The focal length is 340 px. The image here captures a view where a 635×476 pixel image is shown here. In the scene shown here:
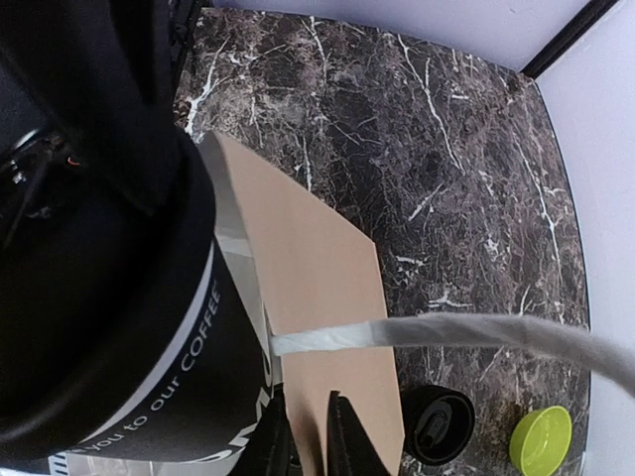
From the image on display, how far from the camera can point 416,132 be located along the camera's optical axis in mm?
471

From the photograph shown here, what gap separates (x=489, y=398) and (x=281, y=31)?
635 millimetres

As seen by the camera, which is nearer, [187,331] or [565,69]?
[187,331]

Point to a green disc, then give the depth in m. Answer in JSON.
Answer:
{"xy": [541, 441], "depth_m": 0.367}

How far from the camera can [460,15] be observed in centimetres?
52.0

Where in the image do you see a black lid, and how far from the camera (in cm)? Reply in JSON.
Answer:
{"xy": [437, 426], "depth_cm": 32.7}

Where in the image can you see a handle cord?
(446, 331)

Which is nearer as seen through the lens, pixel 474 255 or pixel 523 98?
pixel 474 255

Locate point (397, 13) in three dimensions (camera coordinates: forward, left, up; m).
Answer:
(0.533, -0.169, 0.428)

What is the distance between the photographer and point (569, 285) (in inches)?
18.25

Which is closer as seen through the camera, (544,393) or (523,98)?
(544,393)

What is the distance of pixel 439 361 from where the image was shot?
38.8cm

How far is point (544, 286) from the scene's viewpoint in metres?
0.451

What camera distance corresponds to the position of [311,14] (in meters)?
0.546

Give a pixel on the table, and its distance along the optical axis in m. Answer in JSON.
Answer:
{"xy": [428, 129], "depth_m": 0.478}

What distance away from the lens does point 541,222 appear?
0.482 m

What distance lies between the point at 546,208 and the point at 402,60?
14.07 inches

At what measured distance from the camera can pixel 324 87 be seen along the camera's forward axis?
462 millimetres

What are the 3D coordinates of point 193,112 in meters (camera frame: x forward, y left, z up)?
(0.413, 0.152, 0.167)

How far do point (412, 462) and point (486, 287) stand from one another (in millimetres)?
256

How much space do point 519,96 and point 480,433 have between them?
618mm
